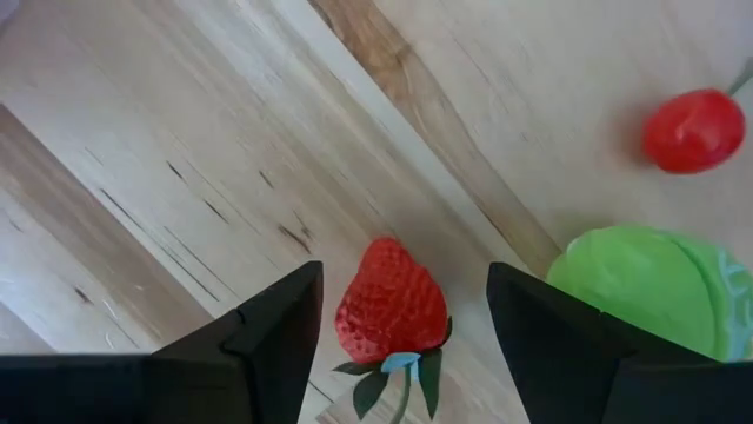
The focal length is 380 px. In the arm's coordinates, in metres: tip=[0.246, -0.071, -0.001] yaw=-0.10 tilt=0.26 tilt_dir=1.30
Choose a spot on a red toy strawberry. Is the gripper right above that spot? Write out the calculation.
Red toy strawberry: at (388, 312)
Where the gripper would land: (414, 282)
Offset right in the image ≈ -0.008 m
Offset up in the image ≈ -0.004 m
Image right, in the arm's axes = (cos(yaw), sin(yaw)) = (cos(-0.10), sin(-0.10)) = (0.995, -0.100)
Image up, in the arm's axes = (-sin(yaw), cos(yaw)) = (0.100, 0.995)
Move = offset right × image right + offset up × image up = -0.008 × (0.995, -0.100) + (-0.004) × (0.100, 0.995) = (-0.008, -0.003) m
Target = tip + move = (0.246, -0.071) + (-0.008, -0.003) = (0.238, -0.074) m
Length of the move = √((-0.008)² + (-0.003)²) = 0.009 m
Lined up (within 0.02 m)? 0.009 < 0.02, so yes
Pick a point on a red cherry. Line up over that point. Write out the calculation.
Red cherry: at (692, 130)
Where the gripper would land: (414, 282)
Offset right in the image ≈ 0.077 m
Offset up in the image ≈ 0.043 m
Image right, in the arm's axes = (cos(yaw), sin(yaw)) = (cos(-0.10), sin(-0.10)) = (0.995, -0.100)
Image up, in the arm's axes = (-sin(yaw), cos(yaw)) = (0.100, 0.995)
Move = offset right × image right + offset up × image up = 0.077 × (0.995, -0.100) + 0.043 × (0.100, 0.995) = (0.081, 0.035) m
Target = tip + move = (0.246, -0.071) + (0.081, 0.035) = (0.327, -0.036) m
Length of the move = √(0.081² + 0.035²) = 0.088 m
Lined up already (within 0.02 m)? 0.088 ≥ 0.02, so no
